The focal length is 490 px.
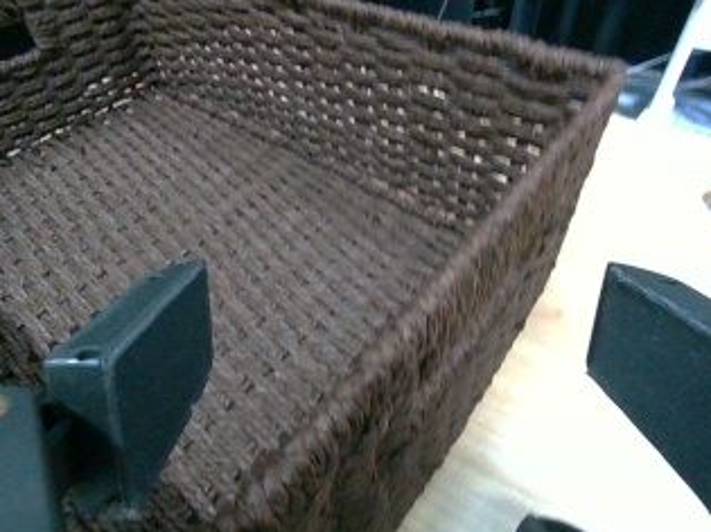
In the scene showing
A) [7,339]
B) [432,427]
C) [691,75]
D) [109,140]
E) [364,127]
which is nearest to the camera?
[432,427]

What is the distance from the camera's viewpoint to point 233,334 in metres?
0.252

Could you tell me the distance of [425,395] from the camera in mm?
136

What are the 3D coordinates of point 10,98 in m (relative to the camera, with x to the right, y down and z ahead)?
(-0.243, -0.119, 0.341)

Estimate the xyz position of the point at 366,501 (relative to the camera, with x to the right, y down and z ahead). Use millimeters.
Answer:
(3, 61, 126)

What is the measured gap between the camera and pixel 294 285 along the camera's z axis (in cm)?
27.6

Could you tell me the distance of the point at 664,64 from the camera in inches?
71.52

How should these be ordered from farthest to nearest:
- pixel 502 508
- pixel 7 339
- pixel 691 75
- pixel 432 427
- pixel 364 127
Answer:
pixel 691 75 > pixel 364 127 > pixel 7 339 > pixel 502 508 > pixel 432 427

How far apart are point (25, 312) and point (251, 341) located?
0.425 feet

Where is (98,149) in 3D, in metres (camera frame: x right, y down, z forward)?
(-0.200, -0.091, 0.379)

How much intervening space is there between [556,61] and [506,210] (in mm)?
125

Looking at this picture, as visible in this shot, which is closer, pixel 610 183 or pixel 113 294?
pixel 113 294

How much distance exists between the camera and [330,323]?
25.6 centimetres

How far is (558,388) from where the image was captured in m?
0.233

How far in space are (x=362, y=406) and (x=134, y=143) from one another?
0.361 meters

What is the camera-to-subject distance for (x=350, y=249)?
295 mm

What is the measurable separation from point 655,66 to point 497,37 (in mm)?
2012

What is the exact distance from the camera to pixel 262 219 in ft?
1.041

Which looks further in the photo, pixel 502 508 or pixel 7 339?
pixel 7 339

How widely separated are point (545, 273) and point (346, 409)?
0.607 ft

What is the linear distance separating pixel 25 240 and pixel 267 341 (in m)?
0.185

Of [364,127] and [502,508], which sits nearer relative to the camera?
[502,508]

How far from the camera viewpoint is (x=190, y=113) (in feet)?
1.363
